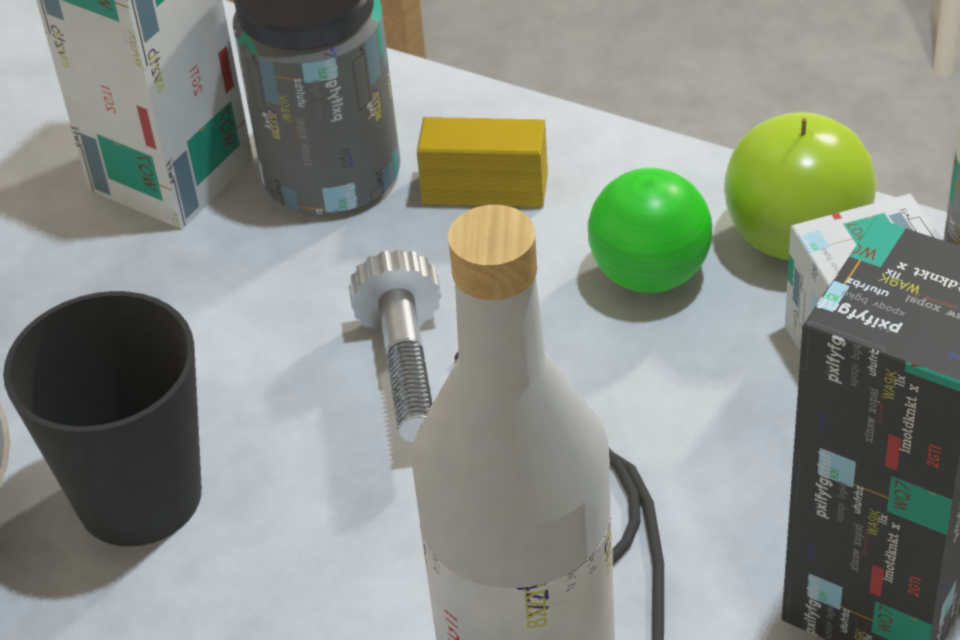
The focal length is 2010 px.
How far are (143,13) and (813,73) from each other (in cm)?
174.7

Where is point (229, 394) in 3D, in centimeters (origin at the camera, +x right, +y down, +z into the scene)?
(-13.2, 3.9, 105.6)

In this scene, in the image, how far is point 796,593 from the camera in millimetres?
912

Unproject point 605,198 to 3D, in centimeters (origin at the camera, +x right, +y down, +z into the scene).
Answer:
(6.6, -6.4, 105.8)

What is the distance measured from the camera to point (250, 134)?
1.20 meters

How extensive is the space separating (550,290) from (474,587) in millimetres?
341

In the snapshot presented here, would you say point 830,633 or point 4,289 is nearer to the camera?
point 830,633

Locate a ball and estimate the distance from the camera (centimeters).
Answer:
(650, 230), 104.0 centimeters

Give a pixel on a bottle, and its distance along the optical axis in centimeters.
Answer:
(511, 461), 73.5 centimeters

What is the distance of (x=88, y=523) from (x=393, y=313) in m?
0.19

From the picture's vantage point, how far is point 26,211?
1167 mm

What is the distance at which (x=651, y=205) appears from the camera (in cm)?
104.2

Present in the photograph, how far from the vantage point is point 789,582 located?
0.91 meters

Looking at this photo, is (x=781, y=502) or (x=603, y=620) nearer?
(x=603, y=620)

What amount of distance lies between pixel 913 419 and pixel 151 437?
0.35 metres

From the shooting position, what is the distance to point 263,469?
101.9 cm

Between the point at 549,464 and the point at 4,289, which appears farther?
the point at 4,289

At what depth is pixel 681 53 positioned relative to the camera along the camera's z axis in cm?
272.0

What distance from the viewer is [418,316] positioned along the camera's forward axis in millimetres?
1072
